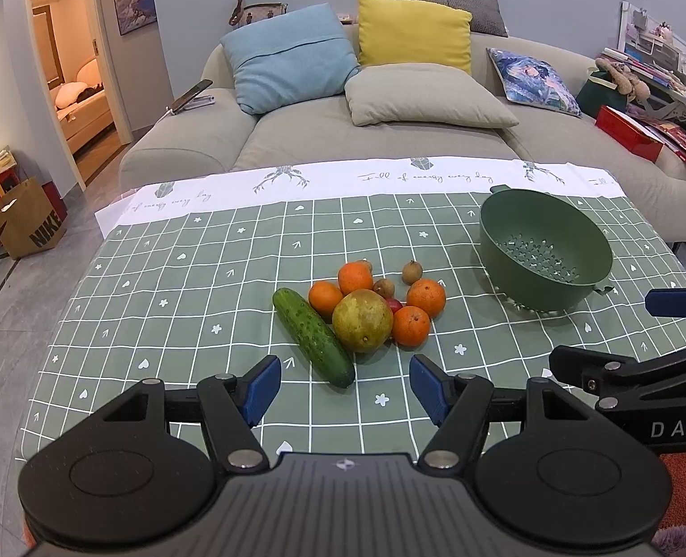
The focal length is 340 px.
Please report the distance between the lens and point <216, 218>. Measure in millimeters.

560

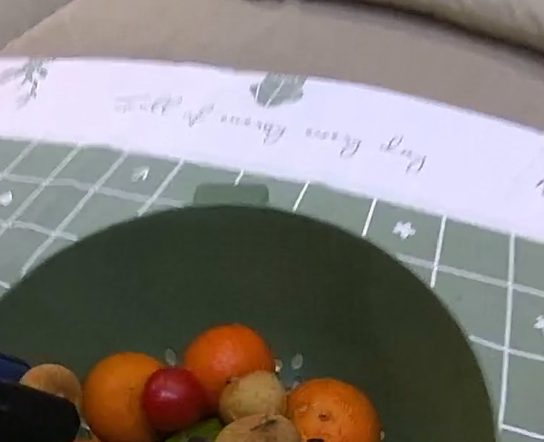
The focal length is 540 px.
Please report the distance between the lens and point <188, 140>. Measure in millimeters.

422

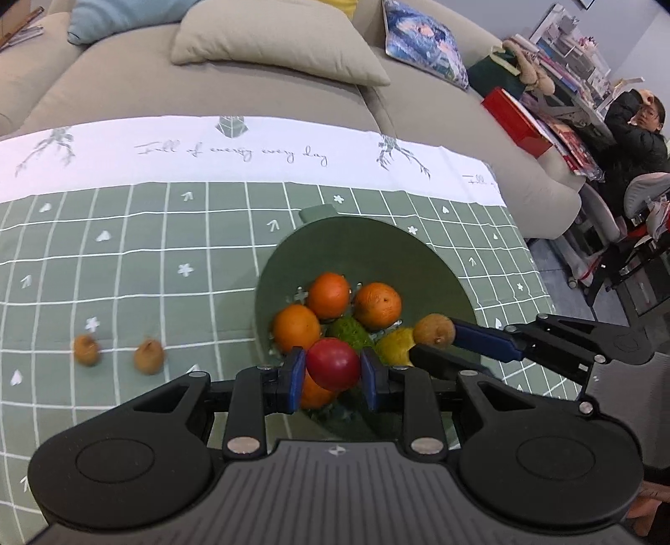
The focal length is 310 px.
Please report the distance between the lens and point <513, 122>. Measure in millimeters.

801

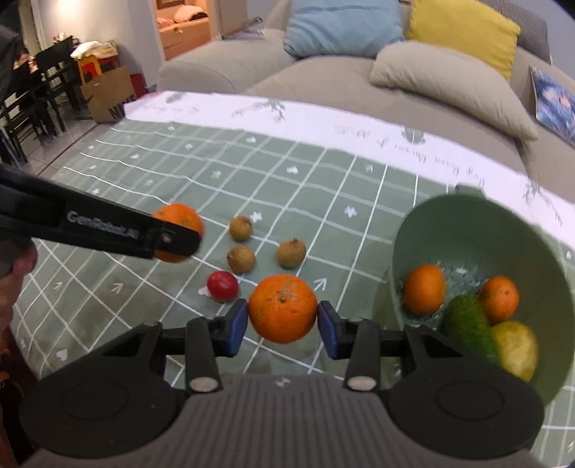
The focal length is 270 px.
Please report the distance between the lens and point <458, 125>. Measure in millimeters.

451

